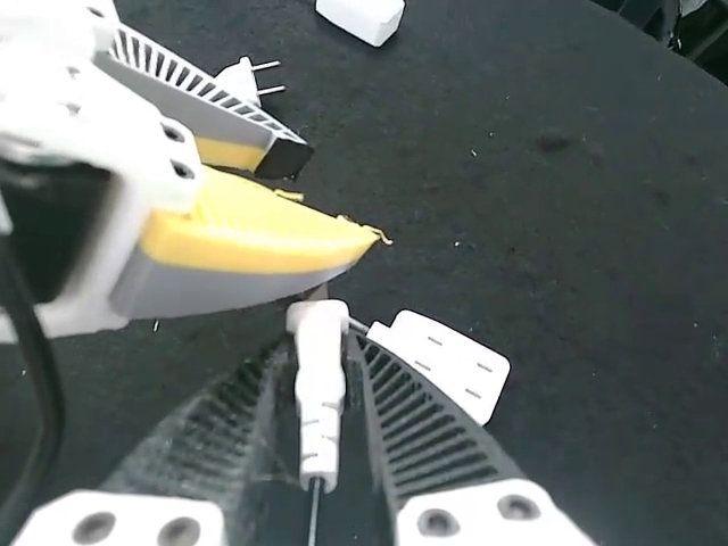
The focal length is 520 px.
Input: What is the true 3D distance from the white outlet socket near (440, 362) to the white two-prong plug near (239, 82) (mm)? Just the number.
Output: 177
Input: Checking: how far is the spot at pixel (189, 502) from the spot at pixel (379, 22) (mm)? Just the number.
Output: 297
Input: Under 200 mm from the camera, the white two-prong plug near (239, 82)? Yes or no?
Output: no
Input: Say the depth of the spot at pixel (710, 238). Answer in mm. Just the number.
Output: 282
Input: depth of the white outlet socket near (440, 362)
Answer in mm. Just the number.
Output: 203
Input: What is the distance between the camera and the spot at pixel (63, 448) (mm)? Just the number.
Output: 184
